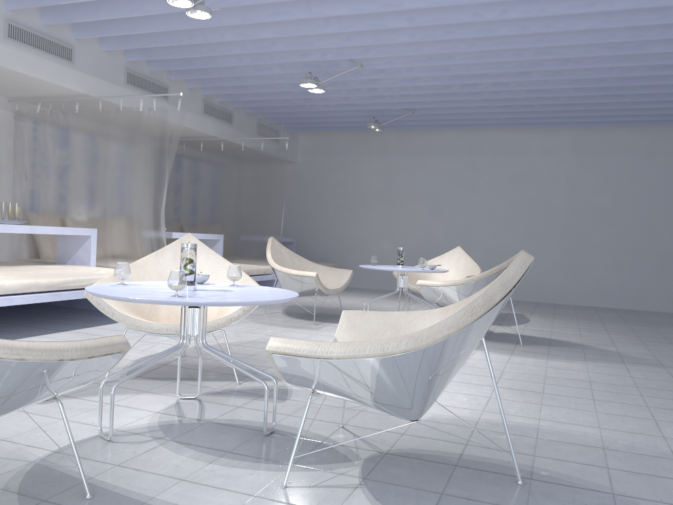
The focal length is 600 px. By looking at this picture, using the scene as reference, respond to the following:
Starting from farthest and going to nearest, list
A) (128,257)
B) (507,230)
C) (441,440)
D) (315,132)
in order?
(315,132)
(507,230)
(128,257)
(441,440)

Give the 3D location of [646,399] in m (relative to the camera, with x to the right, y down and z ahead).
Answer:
(1.64, 0.78, 3.20)

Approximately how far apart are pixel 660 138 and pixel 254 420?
7792 millimetres

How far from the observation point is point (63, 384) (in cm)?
159

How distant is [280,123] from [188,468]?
7.90 metres

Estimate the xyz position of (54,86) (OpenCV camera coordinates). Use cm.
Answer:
(-253, -148, 542)

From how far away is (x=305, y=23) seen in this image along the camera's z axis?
5.03 meters

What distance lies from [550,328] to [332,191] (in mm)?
4905

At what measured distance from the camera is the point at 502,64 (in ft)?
19.1

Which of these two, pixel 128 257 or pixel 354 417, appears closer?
pixel 354 417

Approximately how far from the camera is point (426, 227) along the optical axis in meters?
9.38

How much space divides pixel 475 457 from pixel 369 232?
760 cm

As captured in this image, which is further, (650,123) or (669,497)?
(650,123)

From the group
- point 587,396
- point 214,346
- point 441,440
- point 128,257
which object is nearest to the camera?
point 441,440

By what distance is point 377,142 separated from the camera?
9655 mm

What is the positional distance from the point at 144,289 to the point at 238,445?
70cm

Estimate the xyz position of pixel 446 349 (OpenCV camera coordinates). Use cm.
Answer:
(31, 28, 172)

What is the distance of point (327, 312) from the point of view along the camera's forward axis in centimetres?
628

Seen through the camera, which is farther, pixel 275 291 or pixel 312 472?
pixel 275 291

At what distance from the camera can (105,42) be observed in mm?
5758

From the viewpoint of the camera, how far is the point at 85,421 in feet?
7.78

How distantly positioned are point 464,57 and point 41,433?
188 inches

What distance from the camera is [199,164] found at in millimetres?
7823
